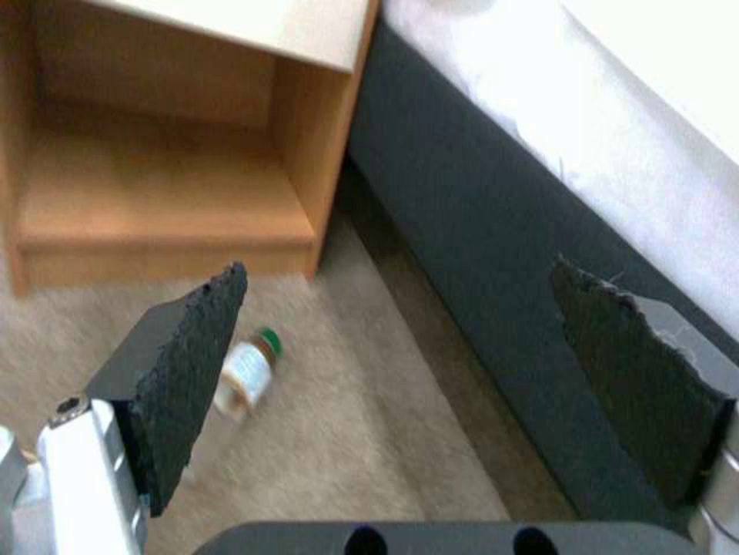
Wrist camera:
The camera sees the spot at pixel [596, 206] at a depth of 11 inches.
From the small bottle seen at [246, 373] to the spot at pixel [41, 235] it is 11 inches.
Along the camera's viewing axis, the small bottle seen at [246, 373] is 18 inches out.
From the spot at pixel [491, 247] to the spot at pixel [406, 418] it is 11 inches.
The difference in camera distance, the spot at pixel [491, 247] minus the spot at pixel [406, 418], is -7 inches.
